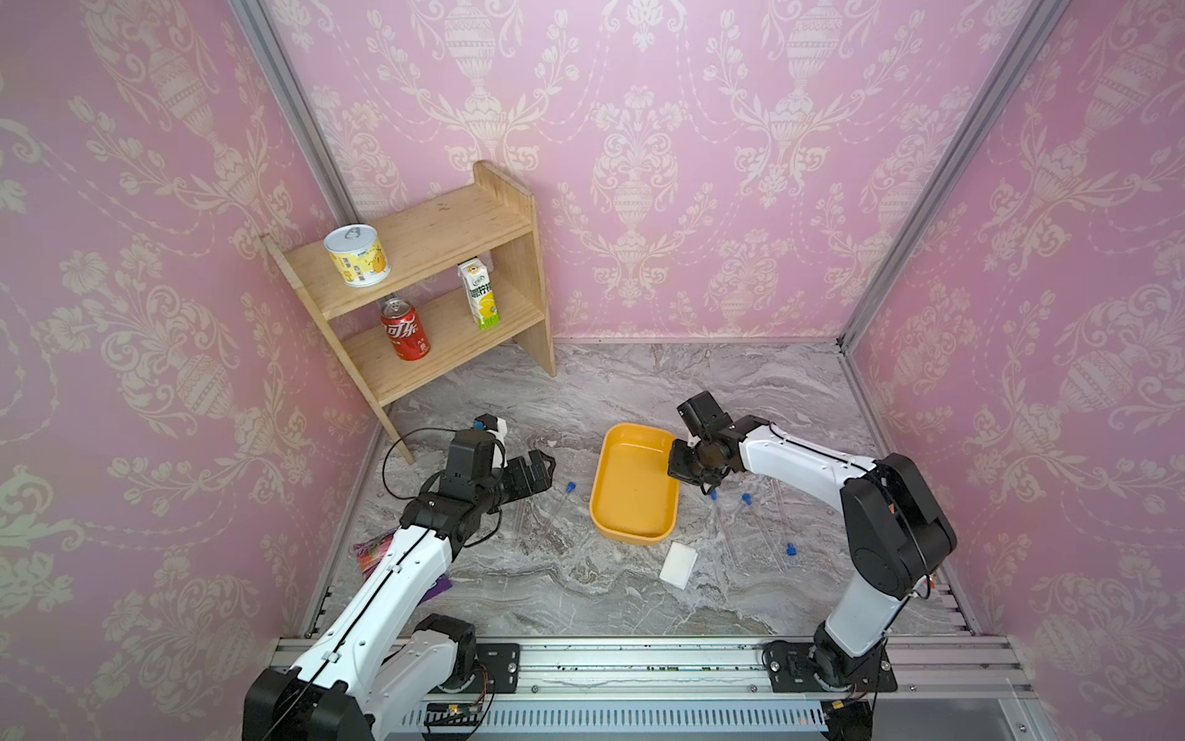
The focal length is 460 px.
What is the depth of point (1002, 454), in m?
0.795
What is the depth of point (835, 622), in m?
0.640
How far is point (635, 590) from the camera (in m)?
0.833
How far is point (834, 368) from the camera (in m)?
1.182
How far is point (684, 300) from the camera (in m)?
1.162
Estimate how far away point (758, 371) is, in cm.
117.3
